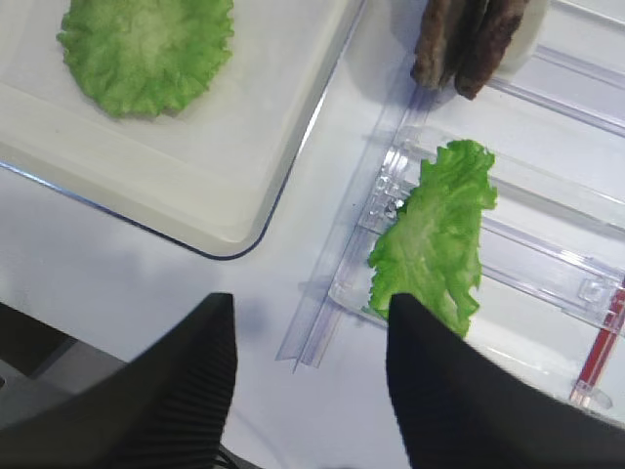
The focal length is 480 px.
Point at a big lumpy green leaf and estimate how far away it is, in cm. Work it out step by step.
Position in the image: (142, 58)
Edges: (64, 58), (228, 58)
Span in pixels = 228 − 64 = 164 px
Real span ≈ 10.9 cm
Depth = focal length × real span / span in pixels = 480 × 10.9 / 164 = 31.9 cm
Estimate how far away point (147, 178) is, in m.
0.329
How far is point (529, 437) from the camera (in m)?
0.059
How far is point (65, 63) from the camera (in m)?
0.317
